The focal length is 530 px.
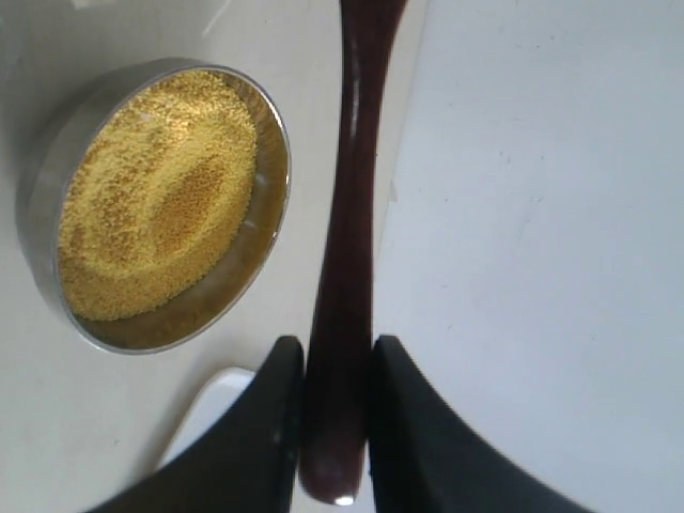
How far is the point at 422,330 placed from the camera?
0.611m

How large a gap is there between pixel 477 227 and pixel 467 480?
488 millimetres

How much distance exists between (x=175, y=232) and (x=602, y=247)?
38.0 centimetres

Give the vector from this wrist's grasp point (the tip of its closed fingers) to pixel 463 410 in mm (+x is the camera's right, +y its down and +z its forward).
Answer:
(143, 173, 492)

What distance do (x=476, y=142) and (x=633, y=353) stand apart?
0.791ft

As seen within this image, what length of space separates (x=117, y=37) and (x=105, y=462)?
0.884ft

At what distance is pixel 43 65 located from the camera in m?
0.228

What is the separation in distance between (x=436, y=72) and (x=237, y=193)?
0.297 m

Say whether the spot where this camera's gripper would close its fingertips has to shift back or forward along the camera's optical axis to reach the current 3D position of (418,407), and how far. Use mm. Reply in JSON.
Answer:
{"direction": "back", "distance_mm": 35}

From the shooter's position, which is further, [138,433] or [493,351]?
[493,351]

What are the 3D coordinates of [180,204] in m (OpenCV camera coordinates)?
(-0.082, -0.015, 0.270)

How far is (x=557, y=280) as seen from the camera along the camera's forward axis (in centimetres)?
50.6

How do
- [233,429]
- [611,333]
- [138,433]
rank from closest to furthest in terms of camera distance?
[233,429], [138,433], [611,333]

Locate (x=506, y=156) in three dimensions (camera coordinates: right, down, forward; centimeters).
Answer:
(15.7, -7.3, 49.9)

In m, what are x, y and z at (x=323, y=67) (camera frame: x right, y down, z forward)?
(-0.013, -0.125, 0.398)

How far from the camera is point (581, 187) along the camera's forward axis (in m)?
0.470

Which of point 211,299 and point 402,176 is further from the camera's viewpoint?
point 402,176

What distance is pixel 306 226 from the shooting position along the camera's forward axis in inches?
18.10

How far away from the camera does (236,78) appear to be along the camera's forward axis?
247 mm

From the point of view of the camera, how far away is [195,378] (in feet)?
1.323

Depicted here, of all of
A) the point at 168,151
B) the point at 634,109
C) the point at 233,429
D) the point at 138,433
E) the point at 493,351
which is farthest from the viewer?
the point at 493,351

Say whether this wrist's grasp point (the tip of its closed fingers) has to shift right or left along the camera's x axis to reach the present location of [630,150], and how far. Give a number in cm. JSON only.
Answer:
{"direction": "right", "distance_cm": 24.1}

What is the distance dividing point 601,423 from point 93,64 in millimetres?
533

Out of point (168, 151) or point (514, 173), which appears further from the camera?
point (514, 173)

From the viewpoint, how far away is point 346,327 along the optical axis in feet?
0.341

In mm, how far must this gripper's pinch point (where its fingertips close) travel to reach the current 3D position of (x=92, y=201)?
149

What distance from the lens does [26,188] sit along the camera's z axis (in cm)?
20.5
